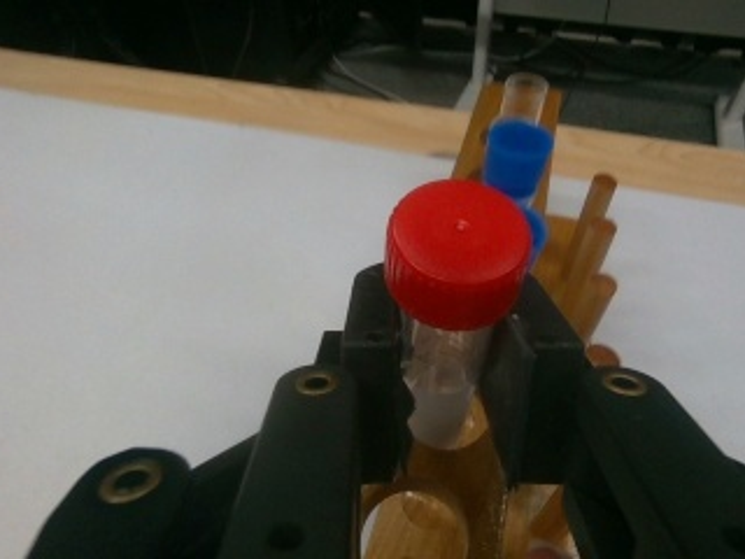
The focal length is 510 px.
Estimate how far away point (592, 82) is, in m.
1.681
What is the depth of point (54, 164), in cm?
34.7
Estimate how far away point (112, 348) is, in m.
0.241
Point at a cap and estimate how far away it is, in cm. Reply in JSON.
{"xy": [457, 250], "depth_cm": 7.5}
